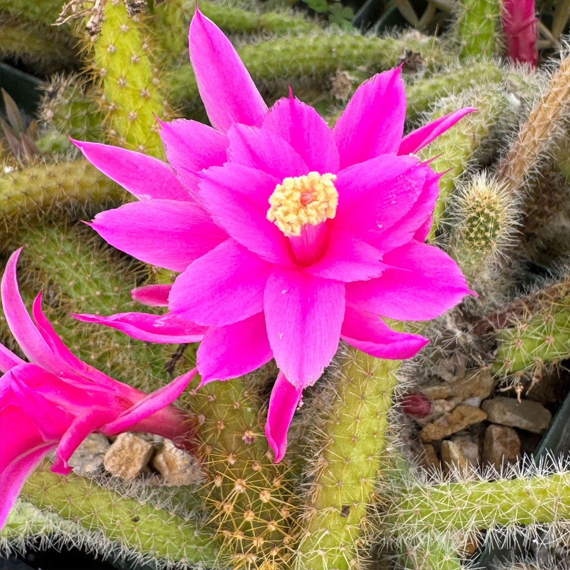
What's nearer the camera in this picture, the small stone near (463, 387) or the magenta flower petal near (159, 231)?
The magenta flower petal.
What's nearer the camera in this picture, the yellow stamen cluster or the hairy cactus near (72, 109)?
The yellow stamen cluster.
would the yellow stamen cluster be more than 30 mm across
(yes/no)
No.
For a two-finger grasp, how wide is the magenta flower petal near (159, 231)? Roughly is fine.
10 mm.
